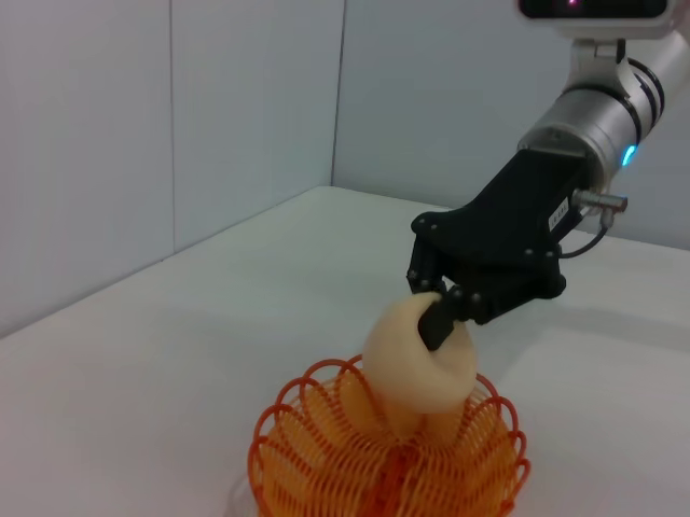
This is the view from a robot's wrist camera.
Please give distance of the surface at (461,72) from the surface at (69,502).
74.0 centimetres
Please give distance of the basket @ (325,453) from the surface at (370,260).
37.5 centimetres
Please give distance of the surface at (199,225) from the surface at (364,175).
36.0 centimetres
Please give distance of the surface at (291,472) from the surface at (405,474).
6.5 centimetres
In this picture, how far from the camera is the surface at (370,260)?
73.3 centimetres
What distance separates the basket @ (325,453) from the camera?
37.7 centimetres
